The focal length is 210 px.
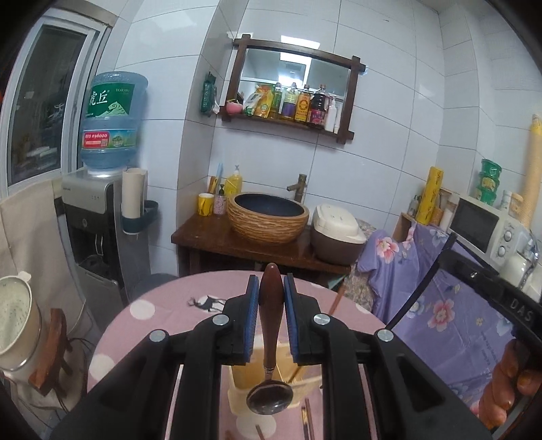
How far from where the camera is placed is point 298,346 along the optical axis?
0.066 metres

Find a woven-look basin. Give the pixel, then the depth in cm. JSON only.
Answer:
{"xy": [267, 216], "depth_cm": 81.1}

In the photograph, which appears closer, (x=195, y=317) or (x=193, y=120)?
(x=195, y=317)

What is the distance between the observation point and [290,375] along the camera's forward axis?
0.982 feet

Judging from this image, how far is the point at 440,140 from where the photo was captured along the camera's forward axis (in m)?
1.006

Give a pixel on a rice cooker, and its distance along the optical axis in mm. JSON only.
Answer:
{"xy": [335, 233], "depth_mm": 768}

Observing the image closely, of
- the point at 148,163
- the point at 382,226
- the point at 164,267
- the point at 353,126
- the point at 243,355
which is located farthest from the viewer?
the point at 382,226

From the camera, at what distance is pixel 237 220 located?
2.836ft

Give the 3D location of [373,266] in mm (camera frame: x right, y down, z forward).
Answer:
(434, 165, 795)

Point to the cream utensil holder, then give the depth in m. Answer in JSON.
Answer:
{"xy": [240, 397], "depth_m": 0.197}

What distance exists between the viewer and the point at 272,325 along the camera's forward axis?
11.7 centimetres

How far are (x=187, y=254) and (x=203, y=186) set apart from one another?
15.99 inches

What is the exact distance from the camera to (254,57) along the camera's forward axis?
91.2cm

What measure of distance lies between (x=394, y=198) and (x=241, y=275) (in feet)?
3.646

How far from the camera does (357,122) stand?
1.034 meters

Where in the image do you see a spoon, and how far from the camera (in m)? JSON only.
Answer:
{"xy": [270, 338], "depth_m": 0.122}

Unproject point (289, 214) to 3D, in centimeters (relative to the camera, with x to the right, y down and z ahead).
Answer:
(9.3, -6.5, 105.1)

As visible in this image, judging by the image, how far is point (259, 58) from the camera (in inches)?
36.01

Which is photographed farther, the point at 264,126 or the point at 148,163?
the point at 264,126

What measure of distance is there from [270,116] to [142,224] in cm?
80.6

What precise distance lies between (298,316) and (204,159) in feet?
3.687
